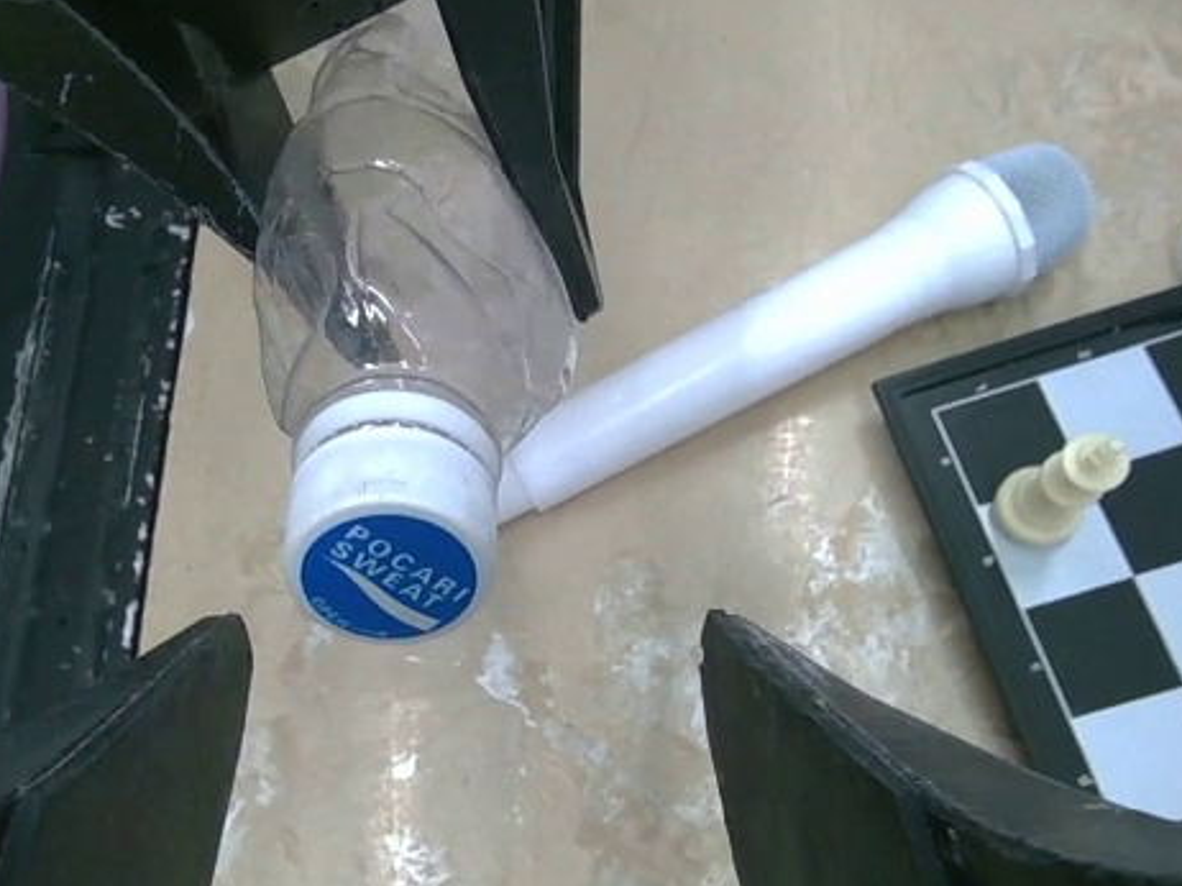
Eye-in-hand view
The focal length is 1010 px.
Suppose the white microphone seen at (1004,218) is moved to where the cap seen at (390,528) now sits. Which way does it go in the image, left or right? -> Left.
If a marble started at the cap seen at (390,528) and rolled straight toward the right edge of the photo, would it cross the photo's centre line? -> Yes.
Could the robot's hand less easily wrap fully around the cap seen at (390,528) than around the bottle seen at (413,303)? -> No.
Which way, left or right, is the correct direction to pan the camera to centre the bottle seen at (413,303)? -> Left.
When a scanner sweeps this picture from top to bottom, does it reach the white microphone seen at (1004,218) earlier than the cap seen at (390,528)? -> Yes.
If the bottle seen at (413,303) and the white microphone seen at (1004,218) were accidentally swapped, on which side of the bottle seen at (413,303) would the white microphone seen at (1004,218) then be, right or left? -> Left.
